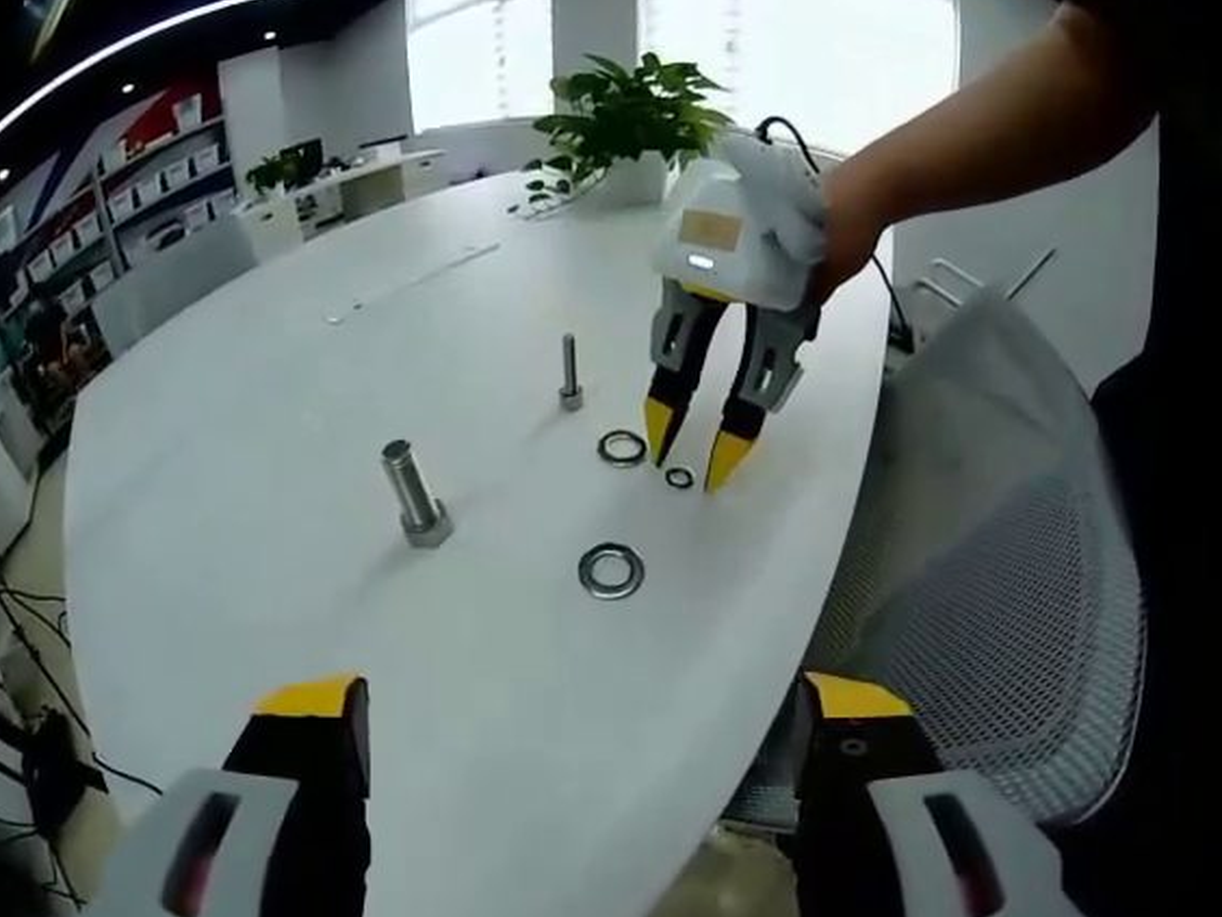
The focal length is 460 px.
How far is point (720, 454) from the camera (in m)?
0.26
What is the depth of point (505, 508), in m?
0.29
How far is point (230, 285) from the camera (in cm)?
72.6
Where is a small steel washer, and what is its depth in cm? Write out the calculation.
Pixel: (609, 592)
Opposite edges: (583, 585), (639, 557)
Span in the image = √((639 - 583)² + (585 - 557)²) = 63 px
Real span ≈ 3.6 cm
Distance = focal length · real span / span in the image = 460 · 3.6 / 63 = 26.3 cm
